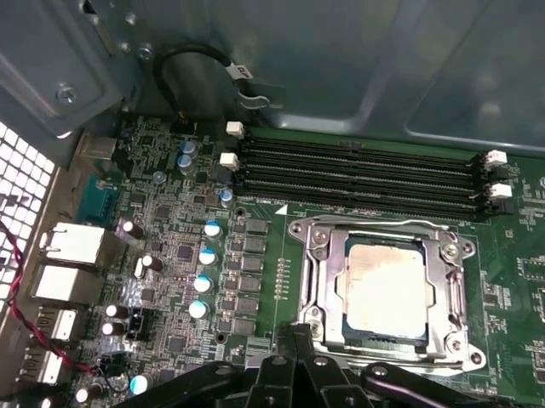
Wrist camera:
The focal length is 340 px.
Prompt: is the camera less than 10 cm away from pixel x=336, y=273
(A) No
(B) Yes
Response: (A) No

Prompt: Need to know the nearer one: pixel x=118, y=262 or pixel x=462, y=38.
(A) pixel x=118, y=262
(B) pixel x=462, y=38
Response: (B) pixel x=462, y=38

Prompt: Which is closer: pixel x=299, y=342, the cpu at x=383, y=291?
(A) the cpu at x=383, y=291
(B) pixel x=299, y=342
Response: (B) pixel x=299, y=342

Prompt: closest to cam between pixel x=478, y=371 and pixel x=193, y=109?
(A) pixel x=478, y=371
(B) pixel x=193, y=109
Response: (A) pixel x=478, y=371

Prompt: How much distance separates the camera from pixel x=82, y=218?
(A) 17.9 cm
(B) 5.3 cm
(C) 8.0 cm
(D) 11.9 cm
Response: (A) 17.9 cm

